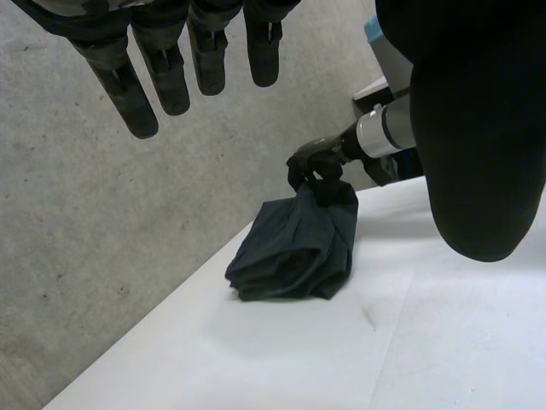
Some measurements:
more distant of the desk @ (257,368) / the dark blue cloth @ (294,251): the dark blue cloth
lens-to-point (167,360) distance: 0.50 meters
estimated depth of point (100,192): 0.68 meters
